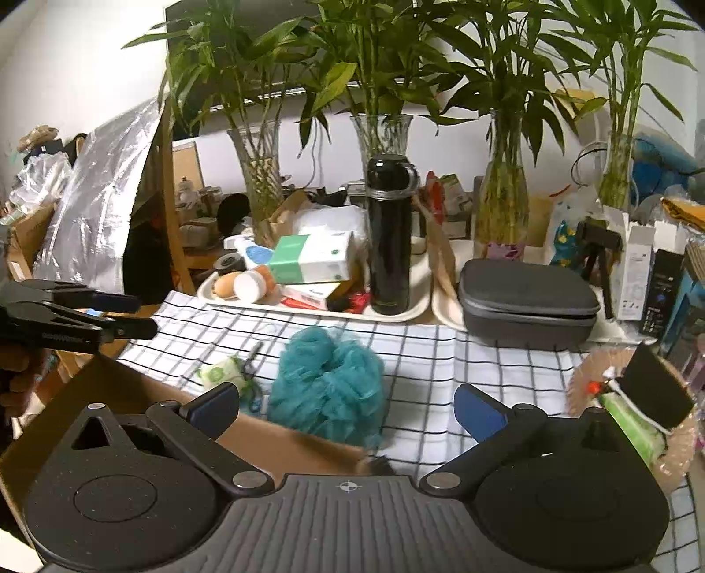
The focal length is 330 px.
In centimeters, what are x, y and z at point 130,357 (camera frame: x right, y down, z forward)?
(-37.7, 8.7, 47.6)

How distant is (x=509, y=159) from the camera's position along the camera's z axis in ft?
1.578

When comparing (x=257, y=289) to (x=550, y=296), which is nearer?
(x=550, y=296)

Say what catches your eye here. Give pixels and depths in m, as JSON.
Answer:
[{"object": "loofah", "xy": [326, 388], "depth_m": 0.303}, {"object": "cardboard box", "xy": [282, 441], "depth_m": 0.174}]

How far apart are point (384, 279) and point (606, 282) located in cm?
38.8

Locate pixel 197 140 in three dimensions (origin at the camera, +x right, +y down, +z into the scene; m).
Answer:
(-0.652, -0.713, 1.183)

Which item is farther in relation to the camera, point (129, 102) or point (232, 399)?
point (129, 102)

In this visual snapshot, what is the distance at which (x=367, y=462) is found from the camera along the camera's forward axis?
153 mm

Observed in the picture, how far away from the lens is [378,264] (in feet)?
1.574

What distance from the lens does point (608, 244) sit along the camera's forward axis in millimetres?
400

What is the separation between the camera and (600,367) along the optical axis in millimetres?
350

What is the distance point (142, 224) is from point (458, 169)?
93.1cm

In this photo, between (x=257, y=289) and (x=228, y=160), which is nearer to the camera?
(x=257, y=289)

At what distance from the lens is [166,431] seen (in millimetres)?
69

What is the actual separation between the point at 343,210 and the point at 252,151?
0.224m

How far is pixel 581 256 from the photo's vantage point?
0.471 meters

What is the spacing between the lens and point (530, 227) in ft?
2.173

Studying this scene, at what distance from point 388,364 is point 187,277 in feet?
2.291
